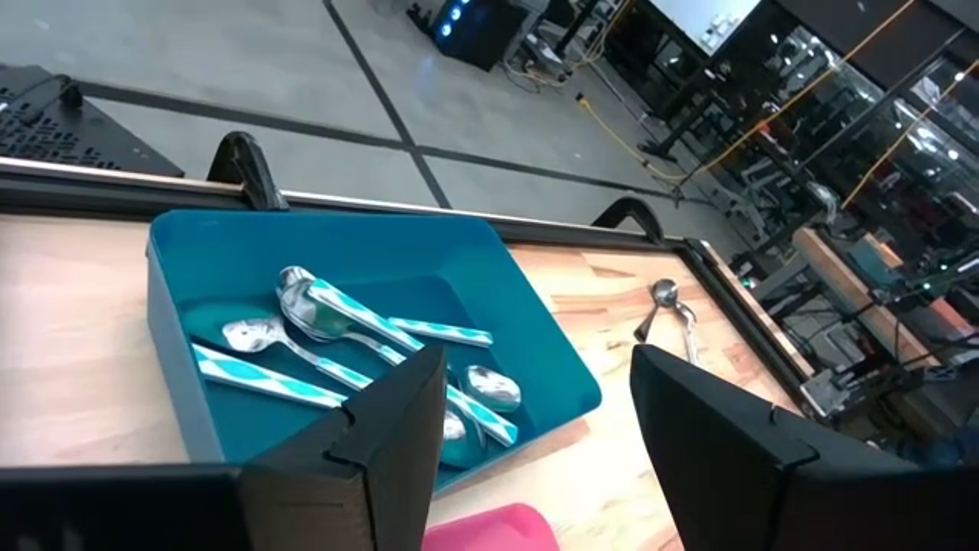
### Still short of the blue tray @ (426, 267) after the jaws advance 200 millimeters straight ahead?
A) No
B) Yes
B

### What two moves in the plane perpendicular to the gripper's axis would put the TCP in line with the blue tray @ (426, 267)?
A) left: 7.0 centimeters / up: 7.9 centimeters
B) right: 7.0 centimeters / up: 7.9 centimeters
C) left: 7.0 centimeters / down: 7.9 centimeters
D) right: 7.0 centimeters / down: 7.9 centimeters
C

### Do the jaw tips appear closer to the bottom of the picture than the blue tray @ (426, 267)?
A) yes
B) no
A

